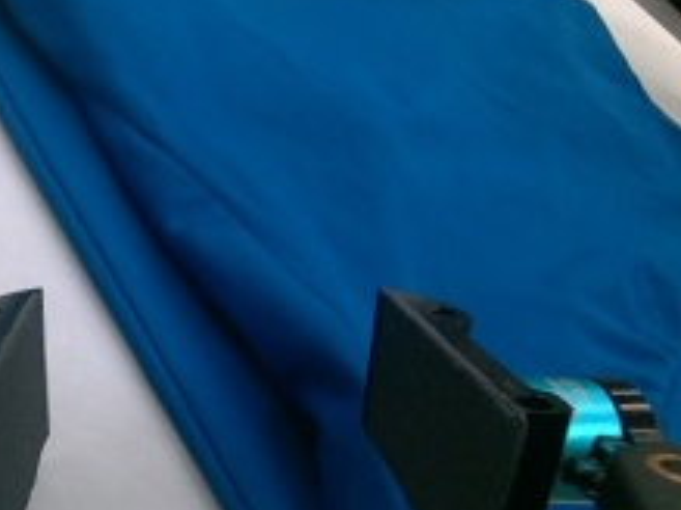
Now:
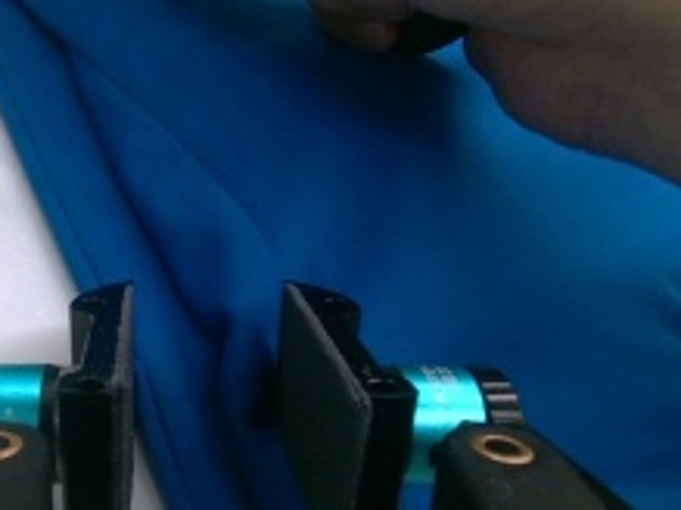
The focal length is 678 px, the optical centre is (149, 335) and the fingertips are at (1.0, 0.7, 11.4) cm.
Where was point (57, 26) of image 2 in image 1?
[69, 73]
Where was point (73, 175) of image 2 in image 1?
[102, 223]
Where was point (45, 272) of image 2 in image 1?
[92, 319]
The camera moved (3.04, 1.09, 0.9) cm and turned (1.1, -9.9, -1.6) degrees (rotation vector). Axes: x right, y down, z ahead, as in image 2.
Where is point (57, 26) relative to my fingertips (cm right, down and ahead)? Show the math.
Same point in image 1: (69, 73)
Lens distortion: small
Without the rotation = (69, 73) rotated by (-1.1, 9.9, 1.6) degrees = (194, 89)
Shift in x = 194 − 57 = 137 px
Pixels from centre = 194 − 149 = 45 px
Depth = (focal length × move right − pixels from centre × move ahead) ÷ shift = (678 × 3.04 − 45 × 0.9) ÷ 137 = (2061.12 − 40.5) ÷ 137 = 2020.62 ÷ 137 = 14.7 cm
Right of the camera = (x − centre x) × depth ÷ focal length = (57 − 149) × 14.7 ÷ 678 = -2.0 cm
Down from the camera = (y − centre y) × depth ÷ focal length = (26 − 335) × 14.7 ÷ 678 = -6.7 cm
From the fingertips = (right, down, depth) − fingertips = (-2.0, -6.7, 14.7) − (1.0, 0.7, 11.4) = (-3.0, -7.4, 3.3) cm
Would the fingertips close on that exact spot? no
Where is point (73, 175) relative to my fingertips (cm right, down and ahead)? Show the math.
Same point in image 1: (102, 223)
Lens distortion: small
Without the rotation = (102, 223) rotated by (-1.1, 9.9, 1.6) degrees = (222, 236)
Shift in x = 222 − 73 = 149 px
Pixels from centre = 222 − 149 = 73 px
Depth = (focal length × move right − pixels from centre × move ahead) ÷ shift = (678 × 3.04 − 73 × 0.9) ÷ 149 = (2061.12 − 65.7) ÷ 149 = 1995.42 ÷ 149 = 13.4 cm
Right of the camera = (x − centre x) × depth ÷ focal length = (73 − 149) × 13.4 ÷ 678 = -1.5 cm
Down from the camera = (y − centre y) × depth ÷ focal length = (175 − 335) × 13.4 ÷ 678 = -3.2 cm
From the fingertips = (right, down, depth) − fingertips = (-1.5, -3.2, 13.4) − (1.0, 0.7, 11.4) = (-2.5, -3.9, 2.0) cm
Would the fingertips close on that exact spot? no
